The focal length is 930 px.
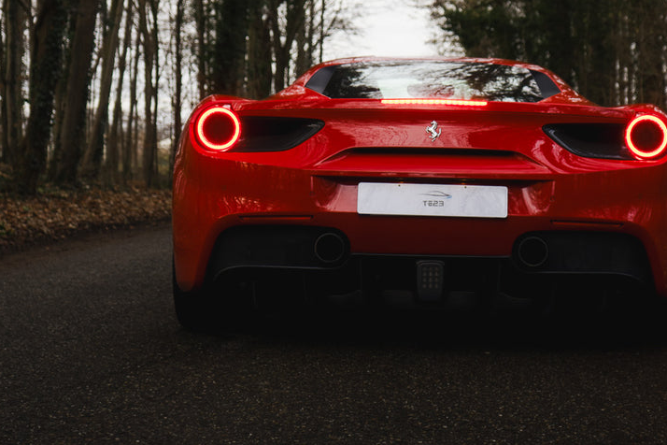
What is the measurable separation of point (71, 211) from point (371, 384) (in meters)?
11.1

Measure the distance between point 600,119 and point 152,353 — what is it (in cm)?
202

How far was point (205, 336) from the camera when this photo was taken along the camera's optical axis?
423 cm

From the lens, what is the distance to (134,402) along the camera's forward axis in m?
3.17

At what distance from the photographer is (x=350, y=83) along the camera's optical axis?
426cm

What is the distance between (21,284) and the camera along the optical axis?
6271 mm

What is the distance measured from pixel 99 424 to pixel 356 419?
2.52ft

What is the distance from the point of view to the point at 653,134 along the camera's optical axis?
11.8 ft

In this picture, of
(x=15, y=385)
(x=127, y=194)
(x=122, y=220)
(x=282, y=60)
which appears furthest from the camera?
(x=282, y=60)

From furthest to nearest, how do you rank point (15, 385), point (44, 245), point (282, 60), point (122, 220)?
point (282, 60) > point (122, 220) > point (44, 245) > point (15, 385)

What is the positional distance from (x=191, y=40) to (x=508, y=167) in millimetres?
24504

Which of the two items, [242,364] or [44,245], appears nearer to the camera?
[242,364]

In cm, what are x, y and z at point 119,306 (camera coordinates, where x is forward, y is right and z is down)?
(521, -114, 44)

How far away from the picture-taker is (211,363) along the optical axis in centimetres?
369

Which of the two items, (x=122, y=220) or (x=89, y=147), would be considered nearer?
(x=122, y=220)

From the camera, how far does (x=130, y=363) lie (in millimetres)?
3724

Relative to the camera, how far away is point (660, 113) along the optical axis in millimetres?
3680

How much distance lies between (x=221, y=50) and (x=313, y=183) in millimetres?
16054

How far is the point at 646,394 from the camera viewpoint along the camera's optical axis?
10.5 ft

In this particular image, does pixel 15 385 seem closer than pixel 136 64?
Yes

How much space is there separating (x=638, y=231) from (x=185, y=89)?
28.0 m

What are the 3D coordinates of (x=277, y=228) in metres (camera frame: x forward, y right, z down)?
(3.67, -0.21, 0.02)

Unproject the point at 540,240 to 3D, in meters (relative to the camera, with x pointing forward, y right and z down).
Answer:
(3.52, 0.80, 0.07)
